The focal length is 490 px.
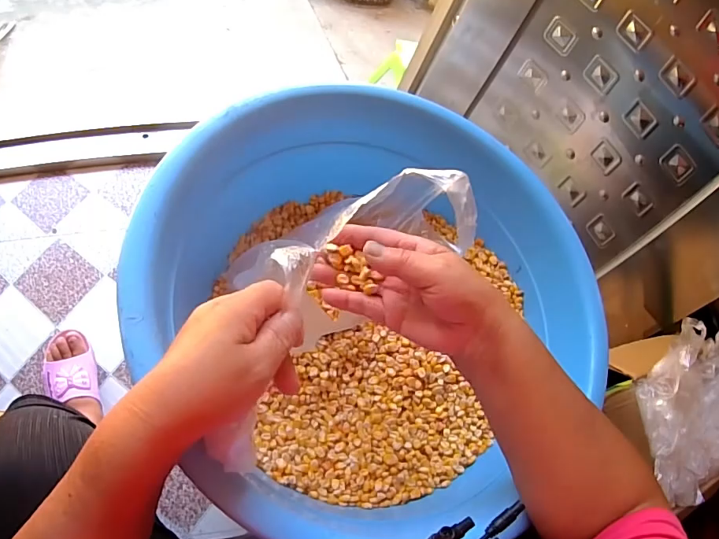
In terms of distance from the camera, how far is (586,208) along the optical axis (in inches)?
30.84

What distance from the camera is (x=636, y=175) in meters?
0.682

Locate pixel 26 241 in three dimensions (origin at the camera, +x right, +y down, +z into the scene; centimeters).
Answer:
(-65.2, -6.3, 79.3)

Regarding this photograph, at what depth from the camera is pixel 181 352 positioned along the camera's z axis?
25.3cm

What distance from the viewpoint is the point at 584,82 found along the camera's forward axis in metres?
0.671

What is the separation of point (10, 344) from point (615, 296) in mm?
1183

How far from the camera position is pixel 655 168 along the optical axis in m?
0.650

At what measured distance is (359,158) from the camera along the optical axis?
20.81 inches

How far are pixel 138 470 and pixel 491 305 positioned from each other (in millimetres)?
258

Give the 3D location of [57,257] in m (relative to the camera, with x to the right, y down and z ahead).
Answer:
(-0.577, -0.029, 0.801)

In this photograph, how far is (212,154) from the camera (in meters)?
0.402

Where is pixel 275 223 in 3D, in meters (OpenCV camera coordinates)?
(-0.097, -0.054, 0.552)

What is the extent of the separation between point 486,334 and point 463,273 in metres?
0.048

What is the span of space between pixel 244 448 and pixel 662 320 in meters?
0.803

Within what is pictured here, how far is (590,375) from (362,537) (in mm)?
283

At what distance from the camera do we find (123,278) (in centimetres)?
31.8

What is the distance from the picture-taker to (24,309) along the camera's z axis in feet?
2.400

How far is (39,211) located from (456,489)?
2.994 ft
